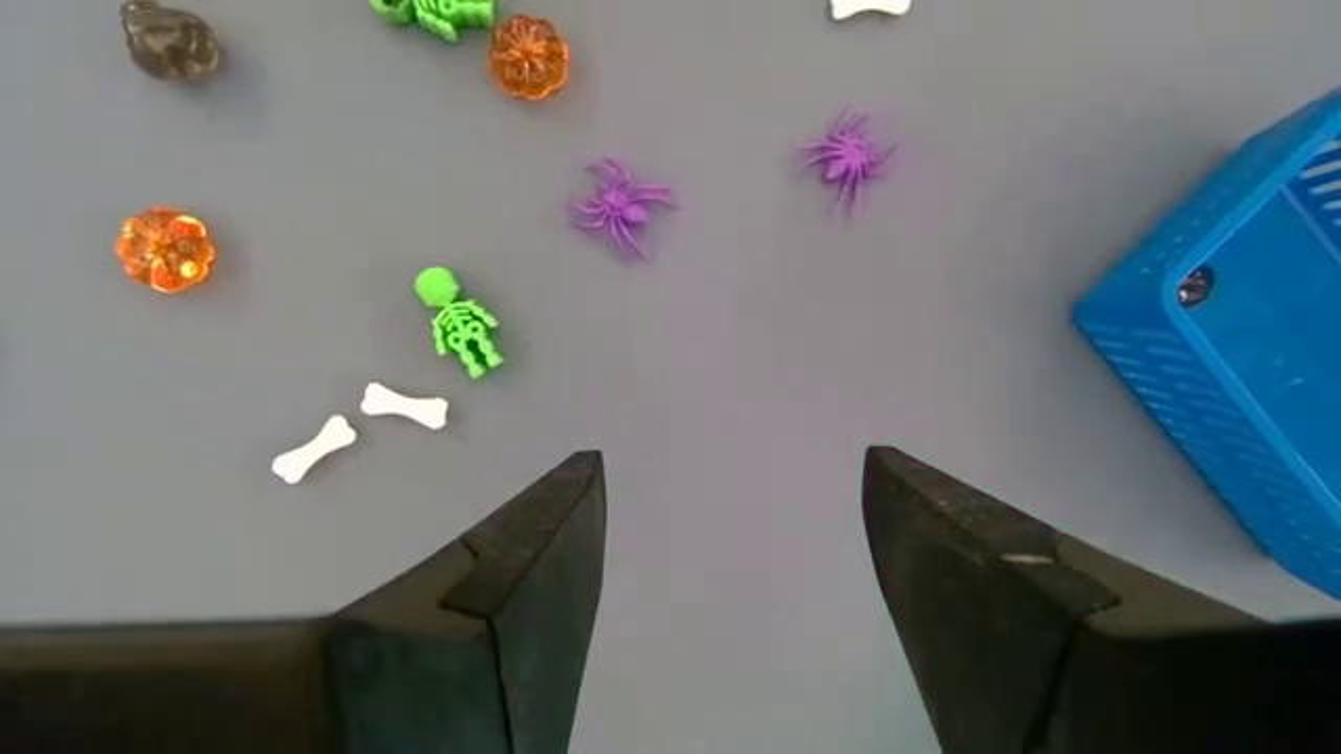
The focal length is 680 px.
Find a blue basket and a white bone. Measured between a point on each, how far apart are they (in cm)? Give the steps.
Blue basket: at (1212, 355), depth ≈ 17.2 cm
White bone: at (338, 436), depth ≈ 20.2 cm
Offset in the image plane ≈ 23.9 cm
Depth offset = 20.2 - 17.2 = 3.0 cm
Straight-line distance = sqrt(offset in the image plane^2 + depth offset^2) = sqrt(23.9^2 + 3.0^2) = 24.1 cm
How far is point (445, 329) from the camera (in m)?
0.199
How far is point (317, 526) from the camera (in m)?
0.205
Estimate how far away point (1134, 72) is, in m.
0.228
